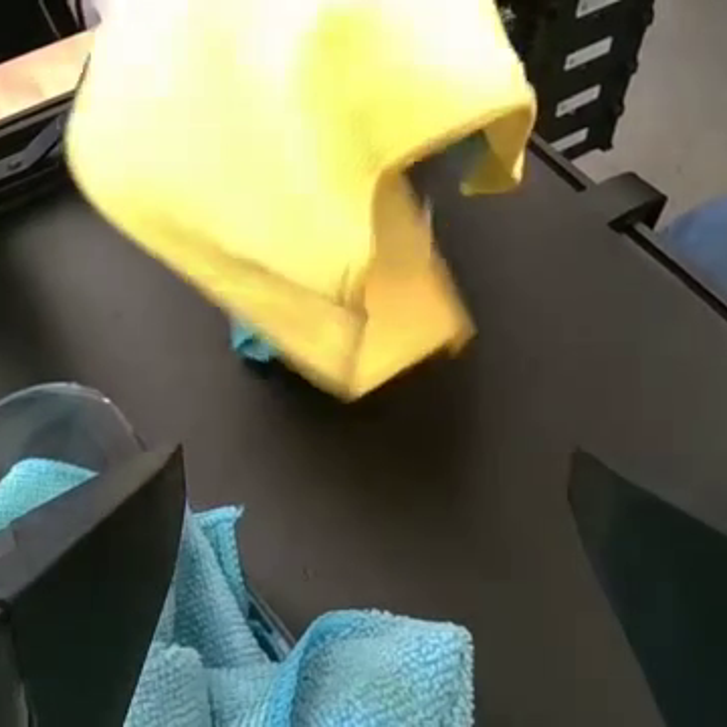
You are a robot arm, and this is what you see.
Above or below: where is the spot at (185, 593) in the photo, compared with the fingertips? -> below
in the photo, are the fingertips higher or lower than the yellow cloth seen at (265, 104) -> lower
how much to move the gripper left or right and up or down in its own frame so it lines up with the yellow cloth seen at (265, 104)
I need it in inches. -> 1.1 in to the left, 2.5 in up
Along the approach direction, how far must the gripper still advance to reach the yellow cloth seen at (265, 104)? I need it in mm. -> 121 mm
